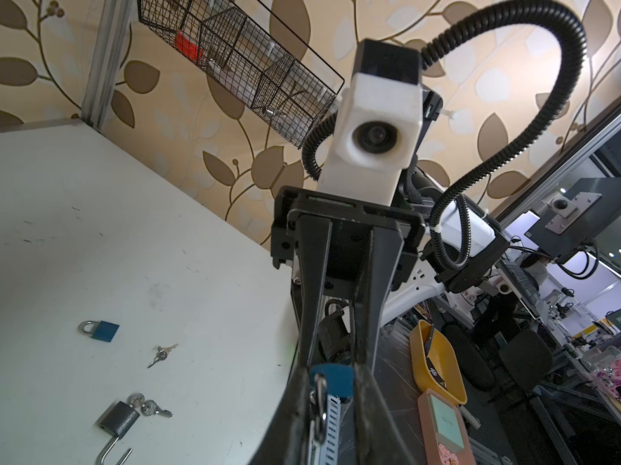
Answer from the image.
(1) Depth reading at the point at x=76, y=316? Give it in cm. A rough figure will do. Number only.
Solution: 41
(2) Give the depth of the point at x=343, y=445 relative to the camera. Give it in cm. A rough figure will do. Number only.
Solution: 49
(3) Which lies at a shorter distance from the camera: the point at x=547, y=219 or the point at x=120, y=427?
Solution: point at x=120, y=427
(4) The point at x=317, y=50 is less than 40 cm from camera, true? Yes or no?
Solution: No.
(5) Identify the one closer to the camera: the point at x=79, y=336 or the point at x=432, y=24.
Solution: point at x=79, y=336
